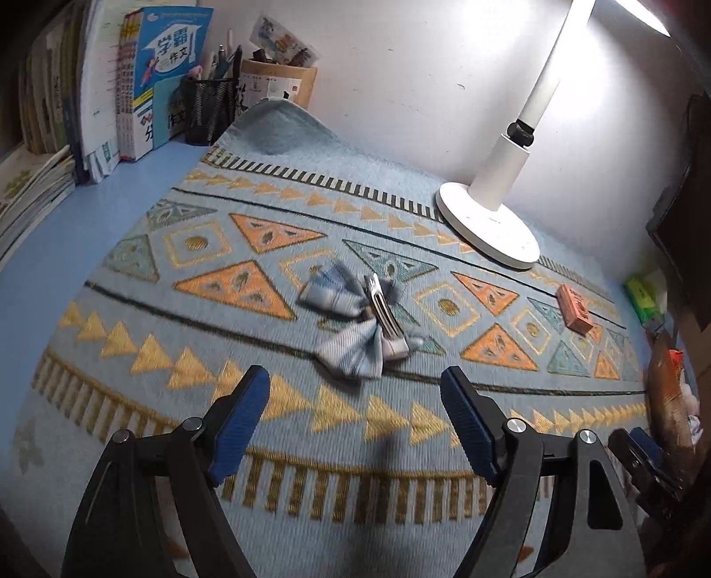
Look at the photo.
the wall at <400, 89> camera range (m) ... 0.28
the patterned blue woven mat at <133, 356> z distance from camera (m) ... 0.11
the spot at <385, 407>/the spot at <203, 221> closer to camera ... spot at <385, 407>
more distant of the spot at <509, 315> / the spot at <151, 367> ... spot at <509, 315>
